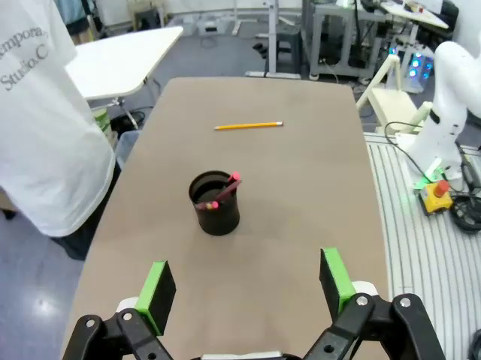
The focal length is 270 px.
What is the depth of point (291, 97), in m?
0.770
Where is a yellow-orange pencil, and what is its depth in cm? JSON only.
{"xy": [261, 124], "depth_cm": 69.6}
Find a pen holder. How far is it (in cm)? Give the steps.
Location: (218, 221)
Edge pixels: (205, 173), (227, 233)
Size in pixels = √((227 − 205)² + (233 − 173)²) = 64 px
True size ≈ 12.2 cm
Depth = focal length × true size / size in pixels = 270 × 12.2 / 64 = 51.5 cm
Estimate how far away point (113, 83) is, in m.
0.889
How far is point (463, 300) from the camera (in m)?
0.503
